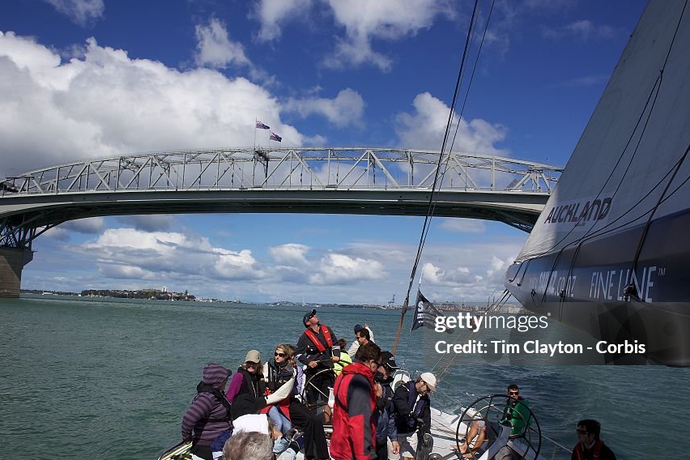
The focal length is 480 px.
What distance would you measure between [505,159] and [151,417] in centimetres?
6269

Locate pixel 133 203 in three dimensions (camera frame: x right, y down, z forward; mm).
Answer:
(-27097, -3338, 60916)

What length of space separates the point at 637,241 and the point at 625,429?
36.7ft

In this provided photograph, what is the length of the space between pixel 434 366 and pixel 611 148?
3.42m

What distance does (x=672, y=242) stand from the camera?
335 cm

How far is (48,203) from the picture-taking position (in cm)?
6374

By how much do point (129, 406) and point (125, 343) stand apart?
1659 cm

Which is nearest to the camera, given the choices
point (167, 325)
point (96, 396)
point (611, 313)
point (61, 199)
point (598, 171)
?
point (611, 313)

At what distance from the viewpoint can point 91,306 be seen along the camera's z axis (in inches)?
2972

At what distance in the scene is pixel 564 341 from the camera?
13.2 ft

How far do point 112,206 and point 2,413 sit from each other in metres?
59.4

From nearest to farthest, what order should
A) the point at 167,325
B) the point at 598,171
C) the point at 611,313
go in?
the point at 611,313 < the point at 598,171 < the point at 167,325

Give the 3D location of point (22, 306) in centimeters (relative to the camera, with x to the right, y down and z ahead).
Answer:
(-3968, 943, 5813)

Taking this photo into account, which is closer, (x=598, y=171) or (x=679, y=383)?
(x=598, y=171)

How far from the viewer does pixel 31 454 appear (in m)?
8.47

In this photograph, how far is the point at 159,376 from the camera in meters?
17.0

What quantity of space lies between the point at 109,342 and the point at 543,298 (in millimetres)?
27623

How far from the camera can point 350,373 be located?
3791 millimetres

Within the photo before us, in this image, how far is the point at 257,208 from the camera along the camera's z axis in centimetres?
6339

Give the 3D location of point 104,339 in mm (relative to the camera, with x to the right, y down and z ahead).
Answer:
(-14583, 6651, 28601)

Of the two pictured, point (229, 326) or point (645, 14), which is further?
point (229, 326)

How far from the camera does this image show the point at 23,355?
20074 millimetres

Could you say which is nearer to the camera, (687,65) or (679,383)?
(687,65)
